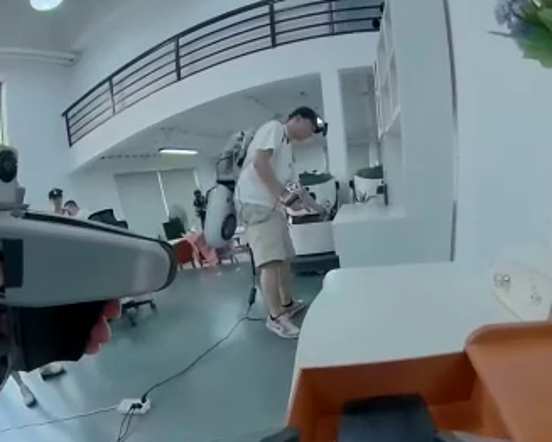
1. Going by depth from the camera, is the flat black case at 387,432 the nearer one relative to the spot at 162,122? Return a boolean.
True
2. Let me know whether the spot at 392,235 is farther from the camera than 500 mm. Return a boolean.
True
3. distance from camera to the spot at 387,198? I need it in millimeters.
1759 mm.
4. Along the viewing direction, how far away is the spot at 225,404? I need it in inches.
46.1 in.
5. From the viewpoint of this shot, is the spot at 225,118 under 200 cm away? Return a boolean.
False
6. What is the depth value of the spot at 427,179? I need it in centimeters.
107.4 cm.
